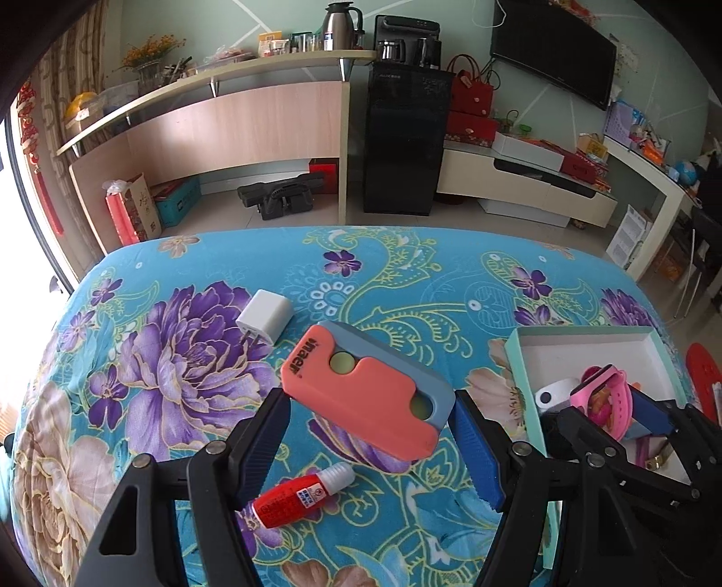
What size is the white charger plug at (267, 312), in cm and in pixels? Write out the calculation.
True size ≈ 4.5 cm
Edge pixels: (253, 335), (279, 294)
Size in the image = √((279 - 253)² + (335 - 294)²) = 49 px
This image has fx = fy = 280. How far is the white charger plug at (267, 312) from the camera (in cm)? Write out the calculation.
Distance from the camera = focal length · true size / size in the image = 280 · 4.5 / 49 = 25.7 cm
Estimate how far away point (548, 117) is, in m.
1.080
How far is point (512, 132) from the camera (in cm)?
118.2
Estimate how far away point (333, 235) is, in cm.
34.9
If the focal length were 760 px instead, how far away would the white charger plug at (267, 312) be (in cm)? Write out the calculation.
Distance from the camera = focal length · true size / size in the image = 760 · 4.5 / 49 = 69.8 cm
